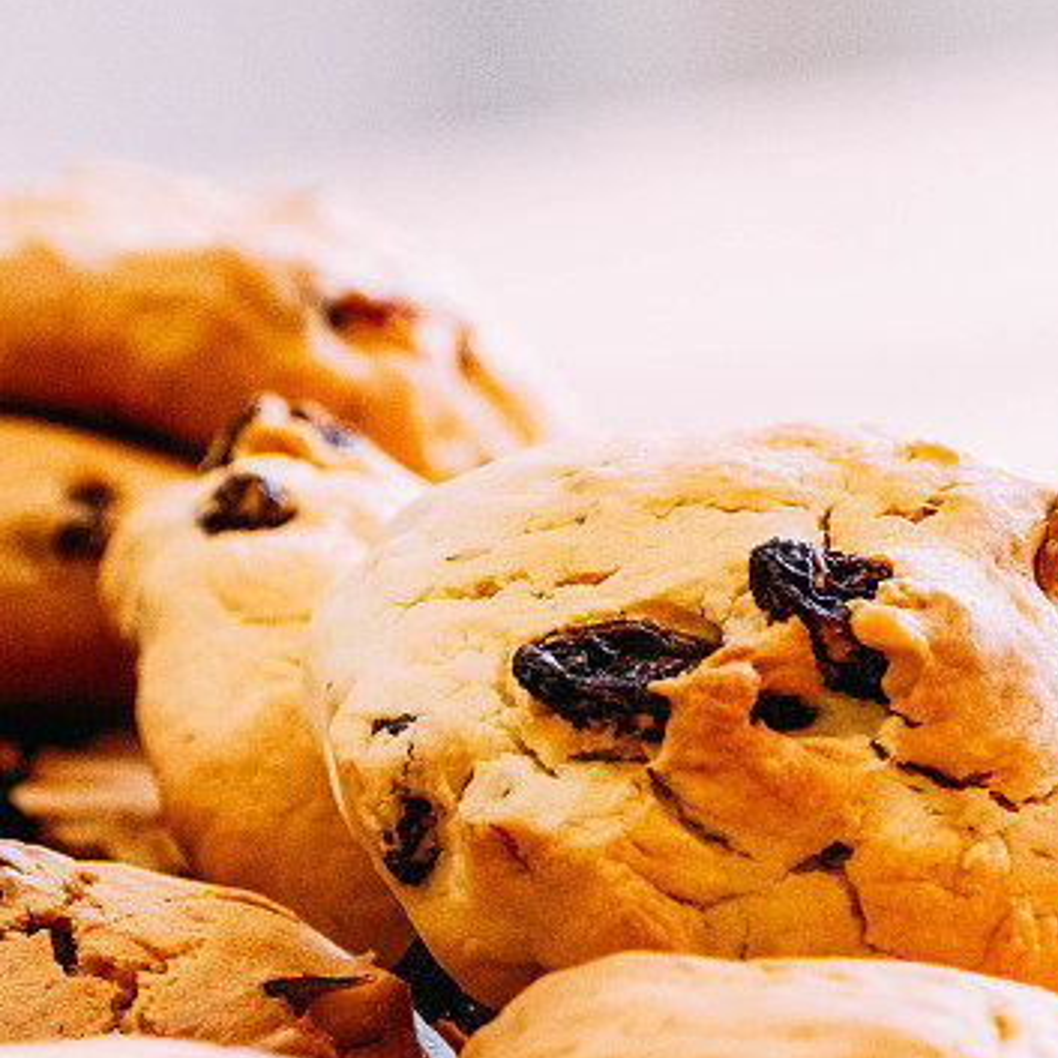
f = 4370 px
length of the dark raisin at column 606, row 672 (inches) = 0.5
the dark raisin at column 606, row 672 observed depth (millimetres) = 284
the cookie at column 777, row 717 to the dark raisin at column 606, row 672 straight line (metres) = 0.012
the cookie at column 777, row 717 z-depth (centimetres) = 28.2
